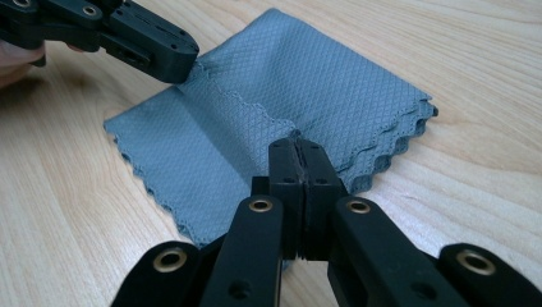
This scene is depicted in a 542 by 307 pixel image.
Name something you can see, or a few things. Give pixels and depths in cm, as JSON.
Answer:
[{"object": "cloth", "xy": [301, 70], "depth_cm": 15.0}]

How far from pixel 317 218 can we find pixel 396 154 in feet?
0.230

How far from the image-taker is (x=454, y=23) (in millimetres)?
176

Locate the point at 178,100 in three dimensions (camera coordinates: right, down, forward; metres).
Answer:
(-0.055, -0.031, 0.165)

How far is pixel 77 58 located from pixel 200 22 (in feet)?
0.316

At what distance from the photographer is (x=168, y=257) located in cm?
5.8

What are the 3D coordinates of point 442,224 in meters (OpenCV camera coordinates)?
(0.070, 0.029, 0.111)

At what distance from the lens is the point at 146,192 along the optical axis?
13.7cm

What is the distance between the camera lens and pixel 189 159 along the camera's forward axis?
137 mm

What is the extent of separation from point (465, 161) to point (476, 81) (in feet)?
0.177

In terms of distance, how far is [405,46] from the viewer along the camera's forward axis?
0.170 m

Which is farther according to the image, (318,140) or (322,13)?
(322,13)

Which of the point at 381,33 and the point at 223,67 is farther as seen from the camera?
the point at 381,33

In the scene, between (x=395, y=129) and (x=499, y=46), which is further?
(x=499, y=46)

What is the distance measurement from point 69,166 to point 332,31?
0.181m

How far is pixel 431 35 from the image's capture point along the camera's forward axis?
0.173 m

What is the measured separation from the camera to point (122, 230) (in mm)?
128

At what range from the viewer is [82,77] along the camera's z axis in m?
0.195
